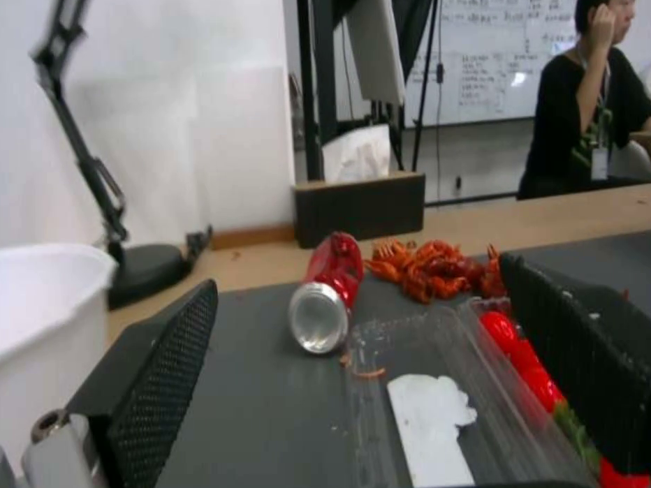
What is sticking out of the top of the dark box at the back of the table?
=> A white tissue
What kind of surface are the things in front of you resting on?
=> A tabletop with a dark grey mat
how far away is the white scrap at (432, 427) from the camera in this shot
Roughly is fine. Don't use digits.
=> twenty-three centimetres
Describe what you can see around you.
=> Between your two black gripper fingers is a cluttered work table holding a red can on its side, a pile of orange-red crayfish-like pieces and clear plastic trays. A white bin and a black desk lamp are on the left, and a dark box with white tissue sticking out is further back. In the background, a person in black sits near a whiteboard covered in writing.
Can you tell how far the dented red can at (329, 290) is from the camera? Roughly is fine. Don't use digits.
=> thirty-one centimetres
